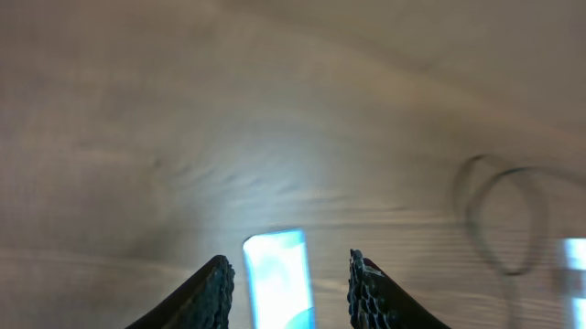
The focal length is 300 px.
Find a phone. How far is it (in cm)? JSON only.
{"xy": [276, 250], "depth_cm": 38.1}
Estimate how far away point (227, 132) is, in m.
0.395
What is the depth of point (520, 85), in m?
0.547
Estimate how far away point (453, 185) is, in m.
0.504
